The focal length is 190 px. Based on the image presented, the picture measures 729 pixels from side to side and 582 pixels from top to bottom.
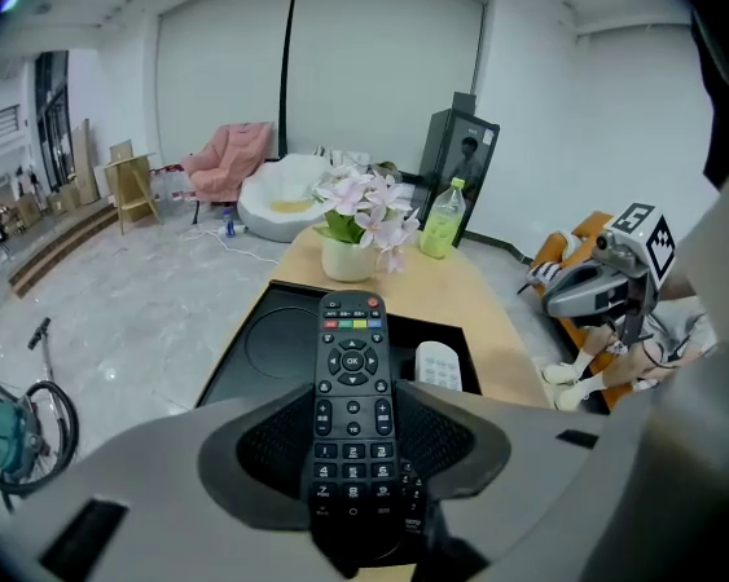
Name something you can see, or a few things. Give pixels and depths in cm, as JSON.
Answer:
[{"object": "black container", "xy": [262, 342], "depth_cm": 17.1}, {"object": "black remote control", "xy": [350, 389], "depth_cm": 9.6}, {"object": "white remote", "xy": [439, 366], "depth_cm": 20.8}]

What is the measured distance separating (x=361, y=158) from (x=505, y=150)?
136.8 cm

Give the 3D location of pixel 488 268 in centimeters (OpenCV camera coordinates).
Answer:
(110.9, -19.8, 160.0)

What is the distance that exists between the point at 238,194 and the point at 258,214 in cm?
34.4

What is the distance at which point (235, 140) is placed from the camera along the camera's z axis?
1345 millimetres

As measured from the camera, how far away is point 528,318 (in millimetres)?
1170

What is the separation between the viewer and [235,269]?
1.021 meters

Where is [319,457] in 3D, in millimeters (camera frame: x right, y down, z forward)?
(-20, 80, 76)

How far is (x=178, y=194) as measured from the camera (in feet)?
4.629

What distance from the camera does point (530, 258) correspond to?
6.011ft

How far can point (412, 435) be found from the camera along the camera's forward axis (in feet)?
0.265

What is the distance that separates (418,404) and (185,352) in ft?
3.058

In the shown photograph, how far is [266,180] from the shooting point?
135.6cm

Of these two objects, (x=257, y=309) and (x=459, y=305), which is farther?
(x=459, y=305)

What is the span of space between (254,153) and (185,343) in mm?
1495

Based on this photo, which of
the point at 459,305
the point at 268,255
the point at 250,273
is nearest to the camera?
the point at 459,305

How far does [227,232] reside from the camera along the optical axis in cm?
125.0

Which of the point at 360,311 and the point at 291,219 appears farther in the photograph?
the point at 291,219
